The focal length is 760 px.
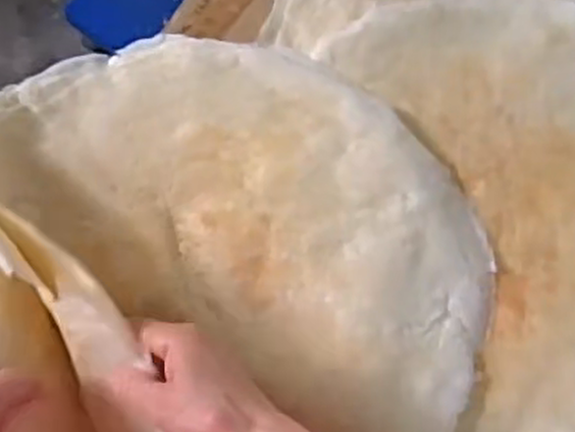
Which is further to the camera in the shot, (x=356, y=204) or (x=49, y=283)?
(x=356, y=204)

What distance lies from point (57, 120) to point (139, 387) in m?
0.219

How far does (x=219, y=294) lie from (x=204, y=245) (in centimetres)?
3.5

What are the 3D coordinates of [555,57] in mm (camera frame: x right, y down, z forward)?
(195, -115, 566)

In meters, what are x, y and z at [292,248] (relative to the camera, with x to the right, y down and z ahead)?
(0.004, 0.023, 0.521)

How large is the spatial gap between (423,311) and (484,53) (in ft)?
0.649

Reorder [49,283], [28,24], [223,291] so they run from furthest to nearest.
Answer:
[28,24], [223,291], [49,283]

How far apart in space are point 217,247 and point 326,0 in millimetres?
205

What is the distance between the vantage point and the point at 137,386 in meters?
0.412

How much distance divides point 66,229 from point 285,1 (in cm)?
23.6

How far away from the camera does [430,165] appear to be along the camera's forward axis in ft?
1.767

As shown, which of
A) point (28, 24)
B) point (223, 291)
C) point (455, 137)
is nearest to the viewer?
point (223, 291)

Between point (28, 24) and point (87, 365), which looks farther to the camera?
point (28, 24)

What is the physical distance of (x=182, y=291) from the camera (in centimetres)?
50.8

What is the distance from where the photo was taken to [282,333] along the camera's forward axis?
19.94 inches

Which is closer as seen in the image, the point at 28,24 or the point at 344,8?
the point at 344,8

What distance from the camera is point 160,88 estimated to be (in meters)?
0.548

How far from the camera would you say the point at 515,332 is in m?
0.522

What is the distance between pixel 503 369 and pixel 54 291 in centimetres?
29.8

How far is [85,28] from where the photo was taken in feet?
4.308

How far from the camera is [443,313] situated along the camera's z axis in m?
0.518

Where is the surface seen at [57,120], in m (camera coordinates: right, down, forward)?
(-0.161, -0.067, 0.537)

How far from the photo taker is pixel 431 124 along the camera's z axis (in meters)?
0.564
